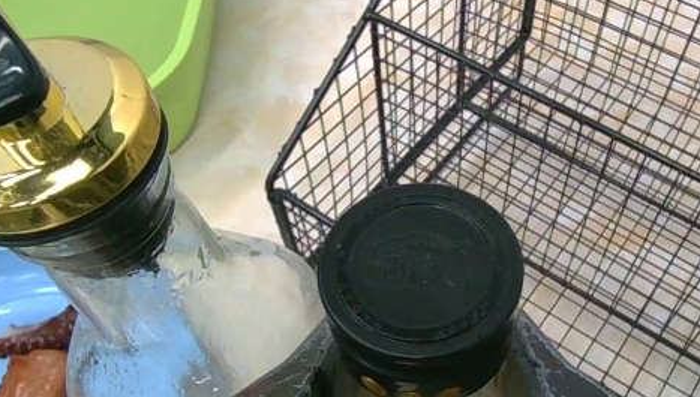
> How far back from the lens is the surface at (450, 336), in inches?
3.7 in
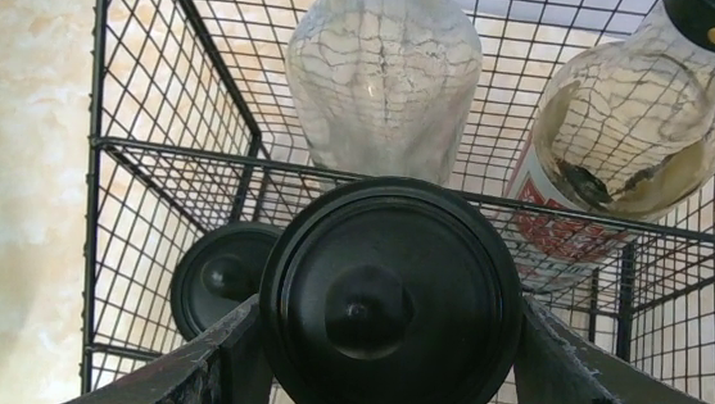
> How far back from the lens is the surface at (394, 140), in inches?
7.3 in
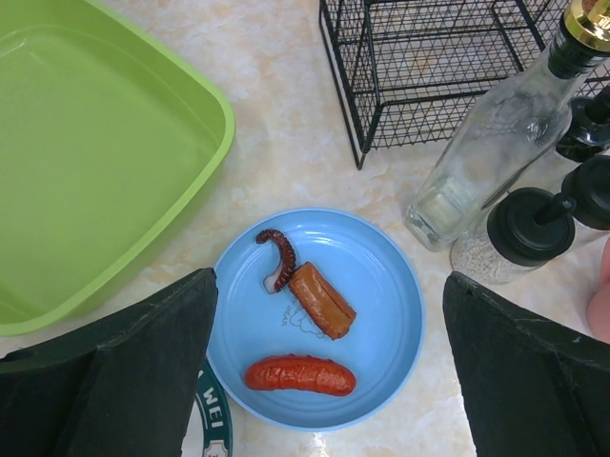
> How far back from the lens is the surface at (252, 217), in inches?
16.9 in
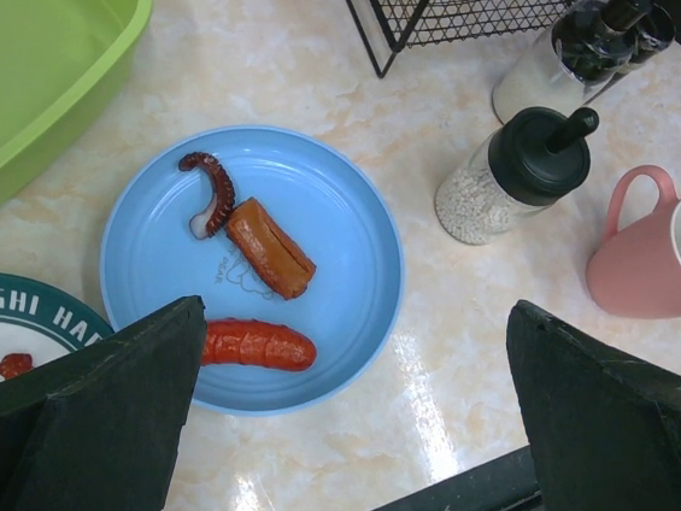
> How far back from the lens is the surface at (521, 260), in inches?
16.8 in
